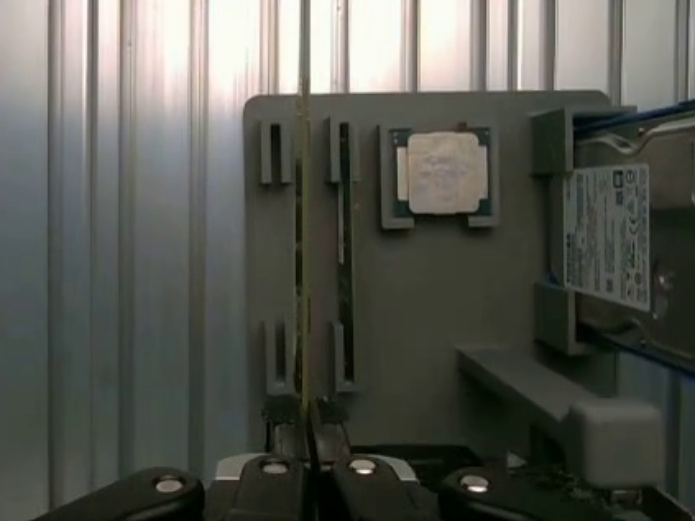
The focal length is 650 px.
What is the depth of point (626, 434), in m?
0.226
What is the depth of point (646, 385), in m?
0.374
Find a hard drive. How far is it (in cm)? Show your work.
Location: (677, 248)
Edge pixels: (680, 107), (680, 368)
Apparent span = 368 - 107 = 261 px
Real span: about 10.3 cm
Distance = focal length * real span / apparent span = 650 * 10.3 / 261 = 25.7 cm
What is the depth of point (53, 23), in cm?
36.3
